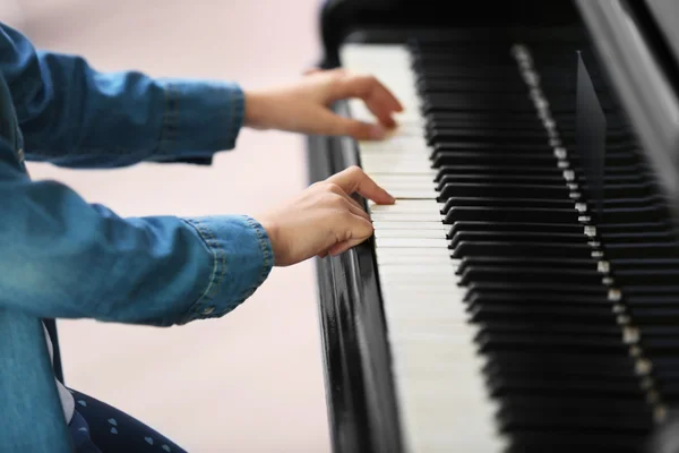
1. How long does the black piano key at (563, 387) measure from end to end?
4 inches
